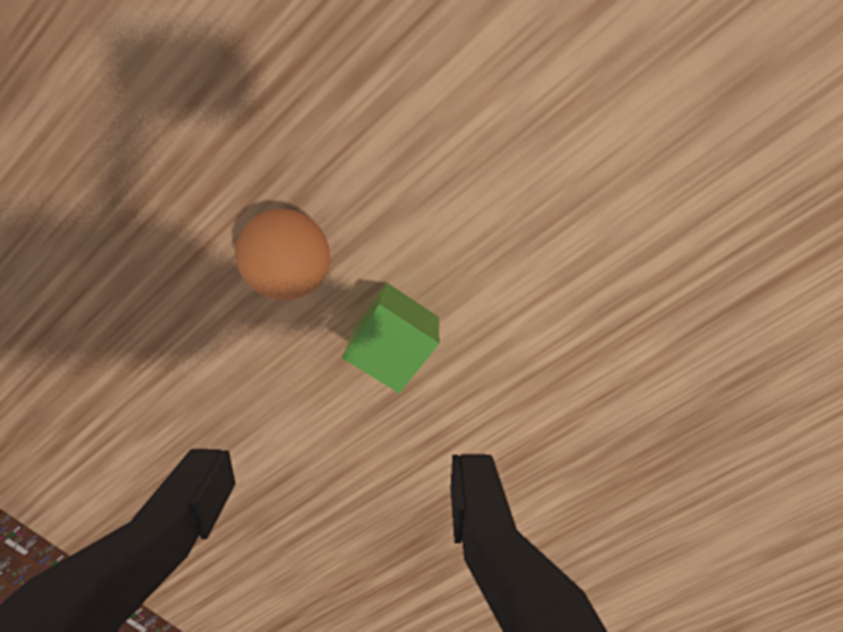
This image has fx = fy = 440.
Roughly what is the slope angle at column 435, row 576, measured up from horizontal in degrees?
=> 0°.
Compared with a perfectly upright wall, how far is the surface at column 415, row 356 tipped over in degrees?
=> 90°.
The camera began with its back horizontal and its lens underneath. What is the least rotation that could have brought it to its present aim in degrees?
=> 22°.
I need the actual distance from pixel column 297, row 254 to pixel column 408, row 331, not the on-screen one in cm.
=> 6 centimeters.
